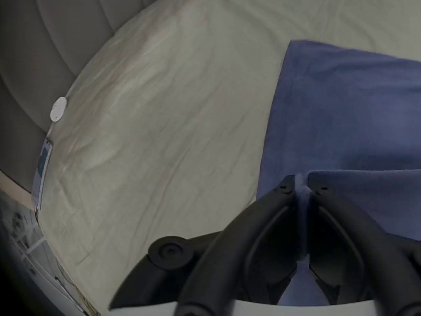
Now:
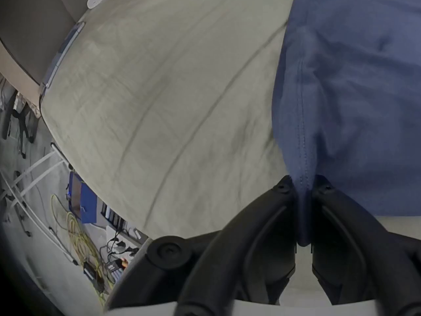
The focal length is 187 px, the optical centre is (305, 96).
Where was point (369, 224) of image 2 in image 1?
on the gripper
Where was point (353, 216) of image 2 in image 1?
on the gripper
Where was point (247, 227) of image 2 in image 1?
on the gripper
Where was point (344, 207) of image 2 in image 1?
on the gripper
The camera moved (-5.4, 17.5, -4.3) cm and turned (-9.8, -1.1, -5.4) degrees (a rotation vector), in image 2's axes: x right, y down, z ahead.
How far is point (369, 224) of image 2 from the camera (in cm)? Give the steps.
Same point in image 1: it moves with the camera, so can't triangulate
Depth by eye ≈ 5.9 cm
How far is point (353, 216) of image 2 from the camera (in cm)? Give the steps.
Same point in image 1: it moves with the camera, so can't triangulate
Depth by eye ≈ 6.5 cm
